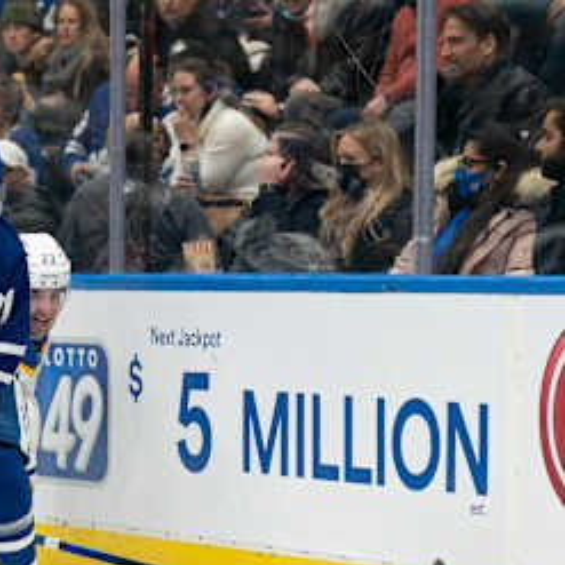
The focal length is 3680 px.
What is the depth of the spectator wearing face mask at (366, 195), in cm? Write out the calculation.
Edge pixels: (370, 119), (364, 272)
Real span: about 37.8 cm
Span in the image = sqrt((370 - 364)^2 + (272 - 119)^2) = 153 px
Distance = focal length * real span / span in the image = 3680 * 37.8 / 153 = 909.2 cm
